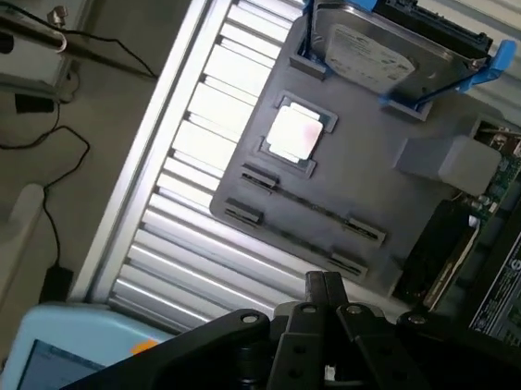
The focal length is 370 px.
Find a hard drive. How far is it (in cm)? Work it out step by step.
Position in the image: (400, 50)
Opposite edges: (313, 6), (464, 79)
Span in the image = sqrt((464 - 313)^2 + (79 - 6)^2) = 168 px
Real span: about 9.9 cm
Depth = focal length * real span / span in the image = 370 * 9.9 / 168 = 21.8 cm
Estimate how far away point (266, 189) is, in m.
0.326
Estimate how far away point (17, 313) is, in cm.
132.0
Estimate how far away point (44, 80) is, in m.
1.099
